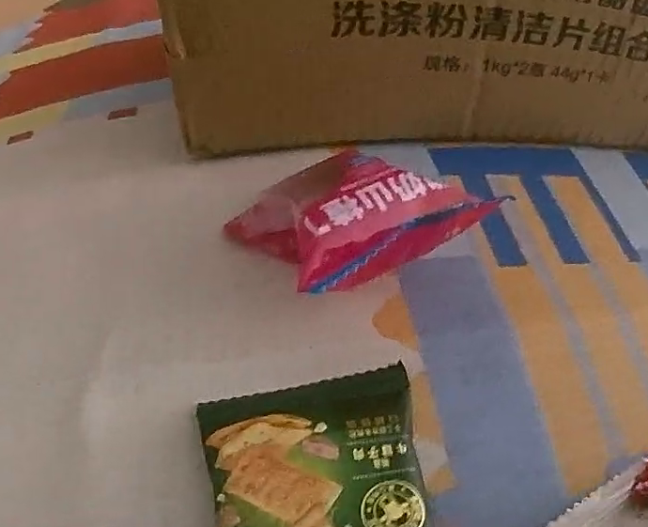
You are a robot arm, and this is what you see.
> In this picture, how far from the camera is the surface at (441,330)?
about 0.16m
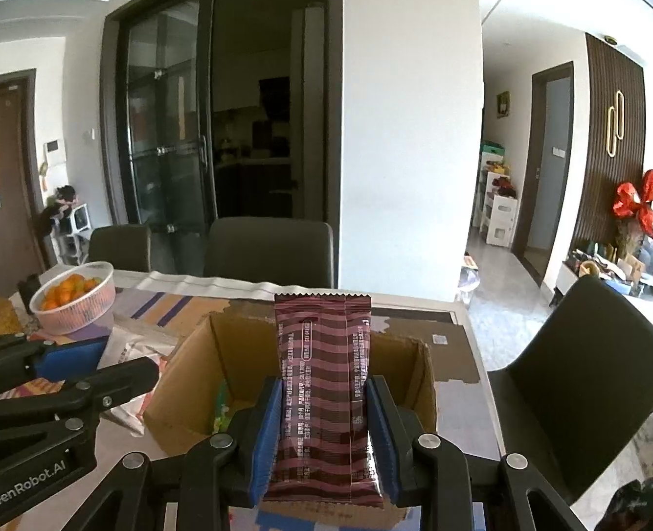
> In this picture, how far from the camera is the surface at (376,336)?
about 0.28m
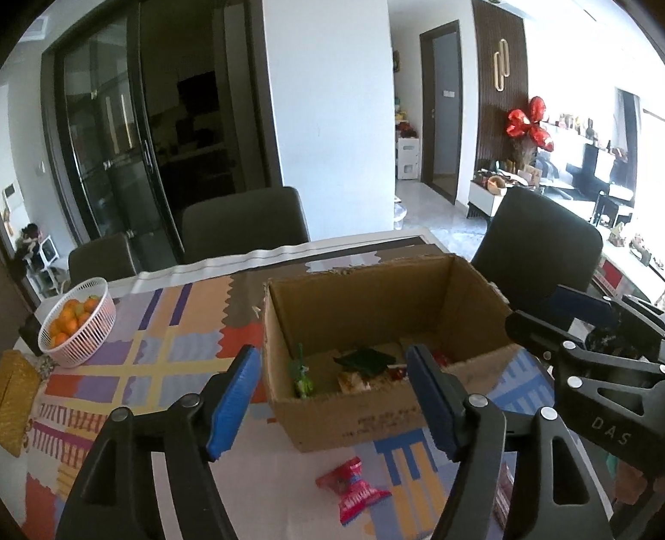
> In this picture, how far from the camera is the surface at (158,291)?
about 0.54m
